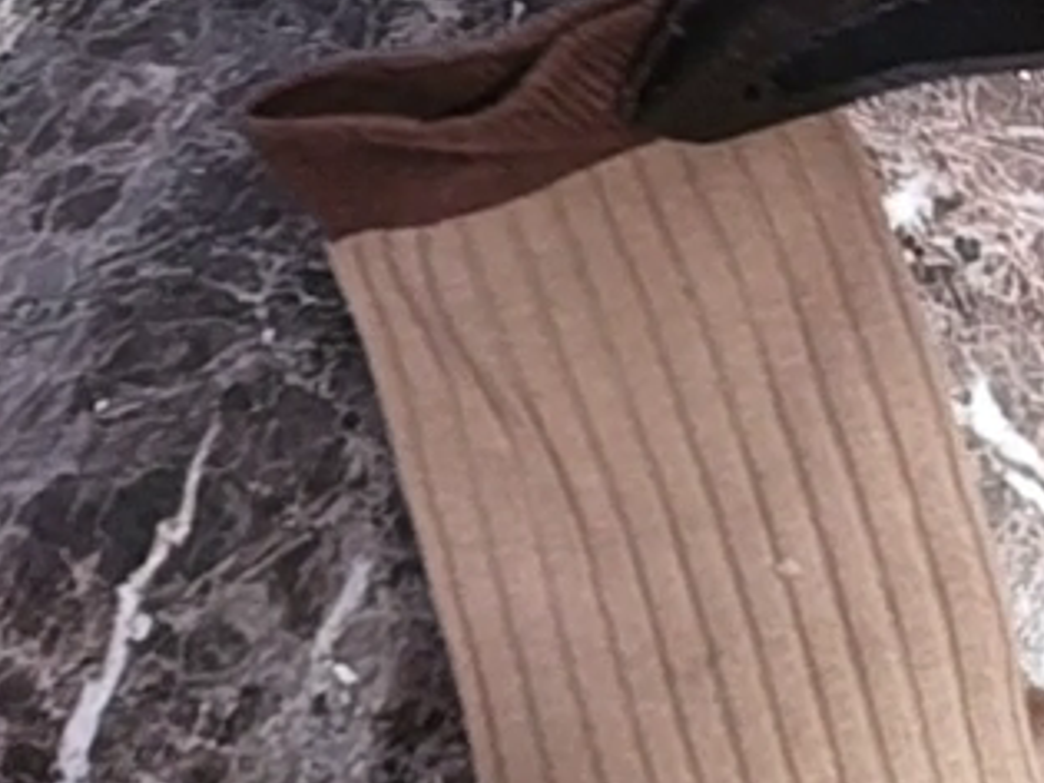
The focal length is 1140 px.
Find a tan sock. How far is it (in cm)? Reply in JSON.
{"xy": [674, 439], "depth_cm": 16.2}
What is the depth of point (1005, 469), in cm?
19.8
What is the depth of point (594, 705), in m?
0.156
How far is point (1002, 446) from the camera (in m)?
0.200
